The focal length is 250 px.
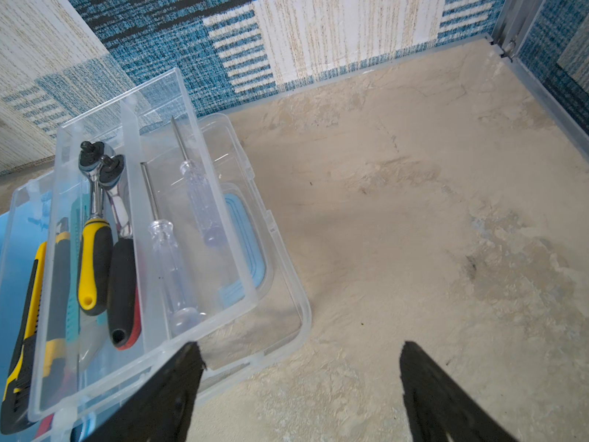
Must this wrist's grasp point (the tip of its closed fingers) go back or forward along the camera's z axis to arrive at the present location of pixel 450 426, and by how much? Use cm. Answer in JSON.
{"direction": "back", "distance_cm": 3.0}

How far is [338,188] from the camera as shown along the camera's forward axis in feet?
0.956

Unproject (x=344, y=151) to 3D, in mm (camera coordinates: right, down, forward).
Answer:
(64, -82, 312)

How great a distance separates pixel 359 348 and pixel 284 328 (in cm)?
7.0

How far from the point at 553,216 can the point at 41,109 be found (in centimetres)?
69.6

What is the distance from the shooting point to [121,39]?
0.341 meters

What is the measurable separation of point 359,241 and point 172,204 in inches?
6.97

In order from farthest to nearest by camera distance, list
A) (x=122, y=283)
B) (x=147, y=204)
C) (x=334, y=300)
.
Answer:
(x=334, y=300) → (x=147, y=204) → (x=122, y=283)

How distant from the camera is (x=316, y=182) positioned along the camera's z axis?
30.2cm

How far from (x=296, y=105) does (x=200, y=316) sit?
31.3 cm

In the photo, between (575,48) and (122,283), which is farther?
(575,48)

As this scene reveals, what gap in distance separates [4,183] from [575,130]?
2.899 feet

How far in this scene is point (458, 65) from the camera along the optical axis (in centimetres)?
32.8

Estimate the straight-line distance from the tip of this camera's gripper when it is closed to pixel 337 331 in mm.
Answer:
147

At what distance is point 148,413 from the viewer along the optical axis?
6.6 cm

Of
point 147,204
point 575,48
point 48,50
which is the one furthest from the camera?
point 48,50

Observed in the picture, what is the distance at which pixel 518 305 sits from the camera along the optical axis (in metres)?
0.206

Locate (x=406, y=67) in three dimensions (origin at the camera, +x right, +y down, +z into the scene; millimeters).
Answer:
(161, -206, 350)

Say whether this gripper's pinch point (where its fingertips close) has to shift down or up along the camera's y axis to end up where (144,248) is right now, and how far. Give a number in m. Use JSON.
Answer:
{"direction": "up", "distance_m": 0.033}

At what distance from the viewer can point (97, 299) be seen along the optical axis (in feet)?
0.512

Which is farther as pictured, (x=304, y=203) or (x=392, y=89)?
(x=392, y=89)

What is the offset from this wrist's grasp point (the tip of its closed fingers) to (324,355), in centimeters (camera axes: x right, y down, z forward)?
(2.6, 6.3, 12.9)

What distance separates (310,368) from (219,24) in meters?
0.405

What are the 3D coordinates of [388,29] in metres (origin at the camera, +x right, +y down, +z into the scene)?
(0.138, -0.261, 0.356)

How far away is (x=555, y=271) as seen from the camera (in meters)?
0.209

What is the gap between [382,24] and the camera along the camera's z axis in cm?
35.0

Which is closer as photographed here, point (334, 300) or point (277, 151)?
point (334, 300)
